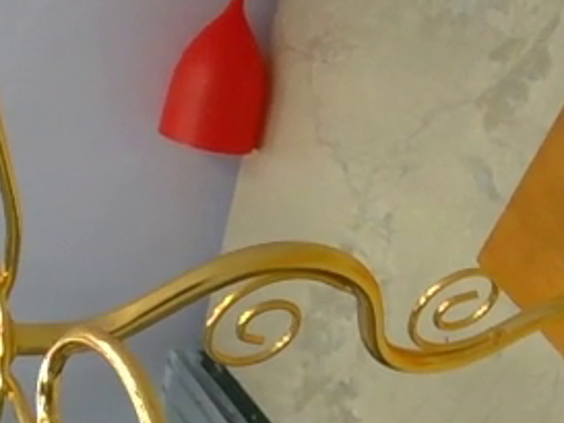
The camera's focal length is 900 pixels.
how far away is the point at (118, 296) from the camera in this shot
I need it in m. 0.826 meters
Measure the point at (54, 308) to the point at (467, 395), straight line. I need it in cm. 41.1 centimeters
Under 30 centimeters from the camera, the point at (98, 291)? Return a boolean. false
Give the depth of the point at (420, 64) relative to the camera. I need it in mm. 592 millimeters
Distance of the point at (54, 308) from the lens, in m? 0.800 meters
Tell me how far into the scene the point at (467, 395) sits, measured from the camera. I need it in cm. 53.8 centimeters
